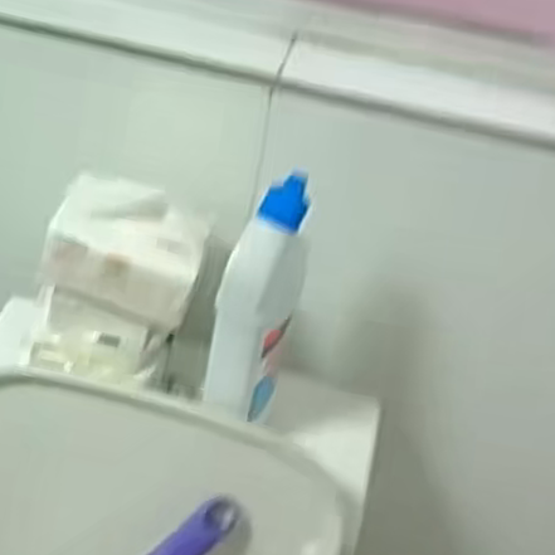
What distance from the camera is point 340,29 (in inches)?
30.00

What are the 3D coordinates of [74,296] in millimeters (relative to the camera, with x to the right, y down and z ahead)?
(-159, 15, 691)

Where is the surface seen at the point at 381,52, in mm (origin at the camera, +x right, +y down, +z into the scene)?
(81, -182, 742)

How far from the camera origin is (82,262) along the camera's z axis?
671 millimetres

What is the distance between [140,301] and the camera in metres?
0.68

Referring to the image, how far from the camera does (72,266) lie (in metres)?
0.67

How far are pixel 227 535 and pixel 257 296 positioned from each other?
220mm

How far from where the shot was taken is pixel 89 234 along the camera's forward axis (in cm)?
65.7

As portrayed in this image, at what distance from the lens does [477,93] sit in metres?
0.73

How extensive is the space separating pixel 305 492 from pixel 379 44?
0.36 metres

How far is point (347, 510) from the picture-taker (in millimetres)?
697

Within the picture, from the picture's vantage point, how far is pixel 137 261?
665 millimetres

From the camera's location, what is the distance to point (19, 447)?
0.75 m

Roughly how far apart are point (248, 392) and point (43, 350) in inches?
6.82

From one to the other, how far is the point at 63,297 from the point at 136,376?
94mm

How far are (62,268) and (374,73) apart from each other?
29.3 centimetres

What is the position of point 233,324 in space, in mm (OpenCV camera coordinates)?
(-34, 35, 677)

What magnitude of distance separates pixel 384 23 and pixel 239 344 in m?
0.30
